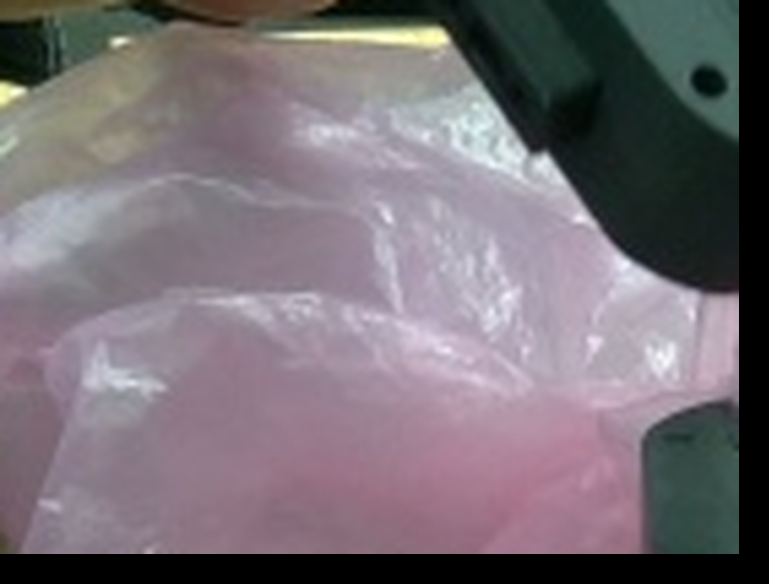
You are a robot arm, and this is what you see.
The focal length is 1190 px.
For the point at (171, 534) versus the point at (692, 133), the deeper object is the point at (171, 534).
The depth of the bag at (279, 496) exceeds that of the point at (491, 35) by forty-three millimetres.
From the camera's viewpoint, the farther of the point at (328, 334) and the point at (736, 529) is the point at (328, 334).
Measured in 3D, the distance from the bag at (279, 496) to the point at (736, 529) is seventy millimetres.
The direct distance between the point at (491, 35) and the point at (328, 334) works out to fifty-eight millimetres.
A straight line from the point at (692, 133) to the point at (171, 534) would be ninety millimetres long.
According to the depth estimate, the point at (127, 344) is one hundred forty-three millimetres from the camera.
